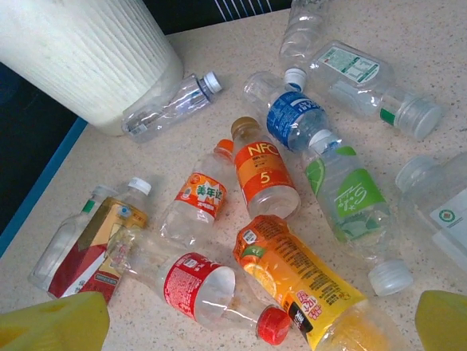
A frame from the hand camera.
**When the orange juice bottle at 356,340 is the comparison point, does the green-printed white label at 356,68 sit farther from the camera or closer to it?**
Farther.

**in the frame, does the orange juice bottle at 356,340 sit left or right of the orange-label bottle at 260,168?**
Right.

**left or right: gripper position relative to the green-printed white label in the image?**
Left.

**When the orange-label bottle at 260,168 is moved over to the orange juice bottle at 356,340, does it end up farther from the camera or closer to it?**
Closer.

